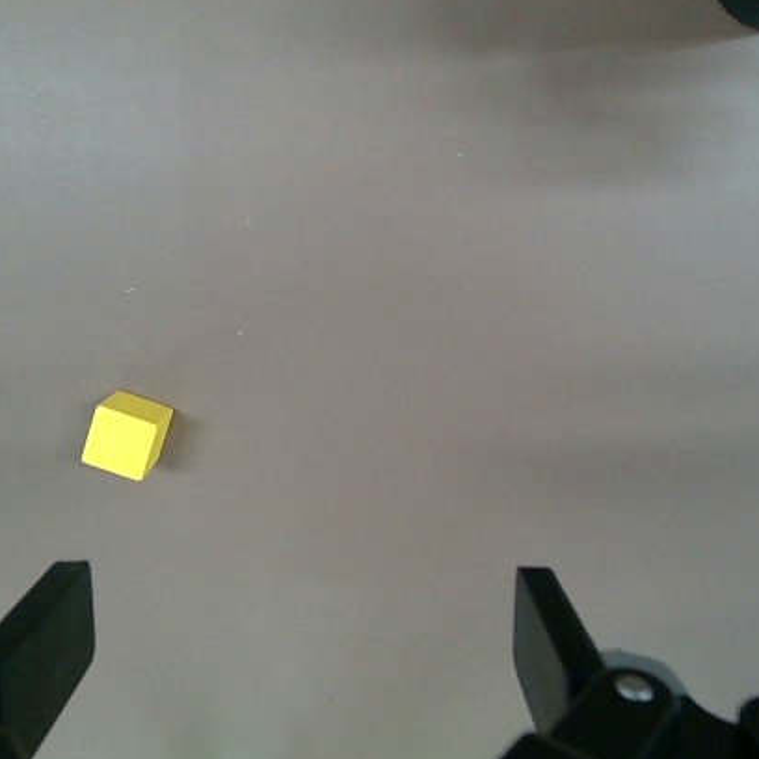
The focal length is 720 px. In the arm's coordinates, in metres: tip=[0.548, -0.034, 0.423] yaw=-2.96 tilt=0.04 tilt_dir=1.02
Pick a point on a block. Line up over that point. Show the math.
Block: at (127, 430)
Going straight down, the gripper lands at: (352, 321)
Offset right in the picture ~ -0.172 m
Offset up in the picture ~ -0.075 m
Picture right, in the arm's axes = (cos(yaw), sin(yaw)) = (cos(-2.96), sin(-2.96)) = (-0.984, -0.181)
Picture up, in the arm's axes = (-sin(yaw), cos(yaw)) = (0.181, -0.984)
Move = offset right * picture right + offset up * picture up = -0.172 * (-0.984, -0.181) + (-0.075) * (0.181, -0.984) = (0.156, 0.105) m
New position = tip + move = (0.548, -0.034) + (0.156, 0.105) = (0.704, 0.071) m
Distance to move = sqrt(0.156**2 + 0.105**2) = 0.188 m
Lined up to begin with (within 0.02 m)? 0.188 >= 0.02, so no
